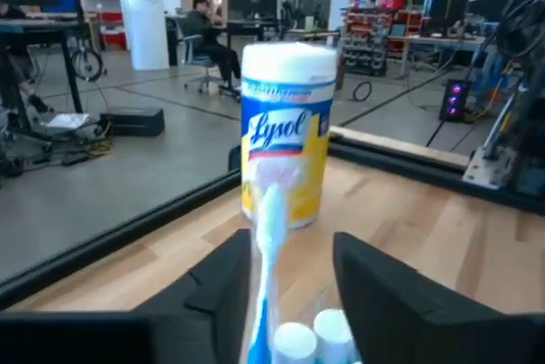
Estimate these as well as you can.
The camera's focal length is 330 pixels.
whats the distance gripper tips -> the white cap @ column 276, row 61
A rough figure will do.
The white cap @ column 276, row 61 lies roughly 0.26 m from the fingertips.

